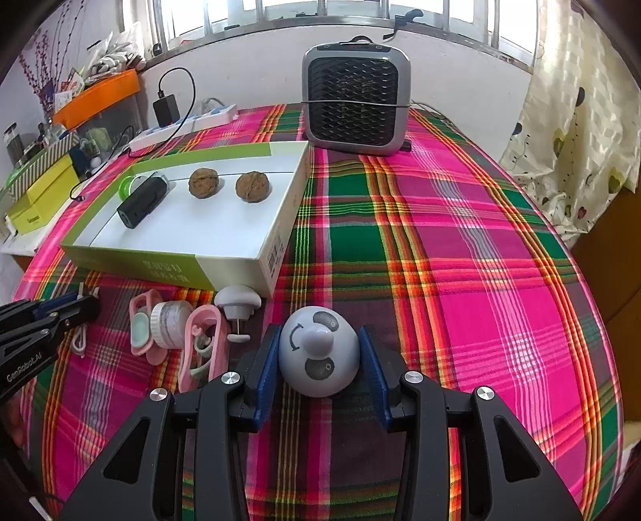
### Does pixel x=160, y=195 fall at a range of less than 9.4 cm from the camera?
no

